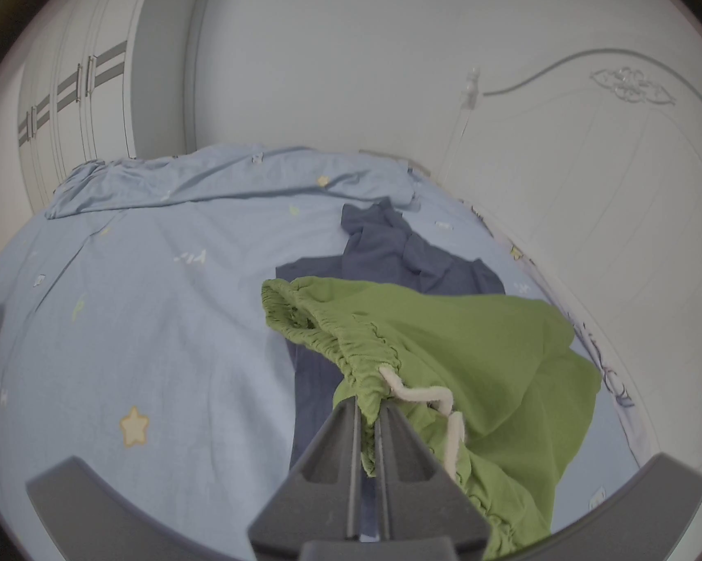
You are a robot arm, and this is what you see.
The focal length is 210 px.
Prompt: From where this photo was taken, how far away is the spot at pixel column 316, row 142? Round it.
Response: 49 inches.

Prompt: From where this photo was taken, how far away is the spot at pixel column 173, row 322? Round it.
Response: 8 inches.

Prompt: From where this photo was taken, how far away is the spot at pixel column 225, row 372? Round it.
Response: 7 inches.

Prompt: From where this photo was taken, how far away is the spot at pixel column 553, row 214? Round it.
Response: 15 inches.

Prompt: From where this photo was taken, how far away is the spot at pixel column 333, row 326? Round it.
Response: 4 inches.

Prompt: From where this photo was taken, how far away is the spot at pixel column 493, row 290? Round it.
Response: 12 inches.

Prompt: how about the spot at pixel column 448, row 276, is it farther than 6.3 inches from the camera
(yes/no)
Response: Yes.

